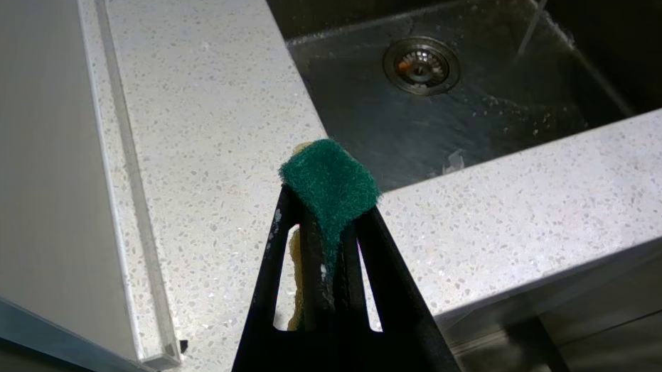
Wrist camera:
Of the spot at (x=162, y=177) and the spot at (x=430, y=124), which sits deeper in the scene?
A) the spot at (x=162, y=177)
B) the spot at (x=430, y=124)
=> B
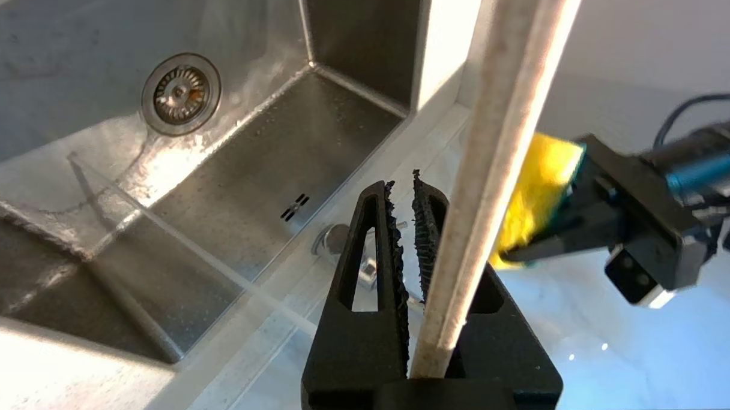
Of the spot at (x=554, y=304) and the spot at (x=134, y=94), which sits deeper in the scene?
A) the spot at (x=554, y=304)
B) the spot at (x=134, y=94)
=> A
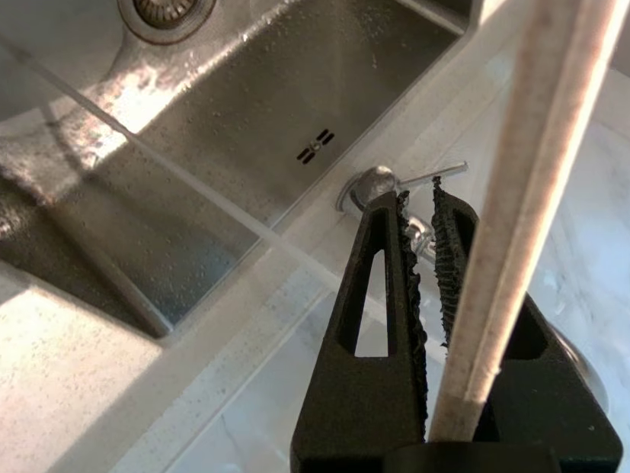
Of the spot at (x=161, y=108) and the spot at (x=145, y=339), which sits deeper in the scene?
A) the spot at (x=145, y=339)
B) the spot at (x=161, y=108)
=> B
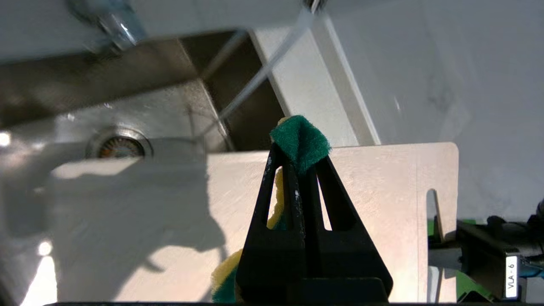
Of the spot at (x=165, y=154) and the spot at (x=375, y=189), which sits deeper in the scene?
A) the spot at (x=165, y=154)
B) the spot at (x=375, y=189)
=> A
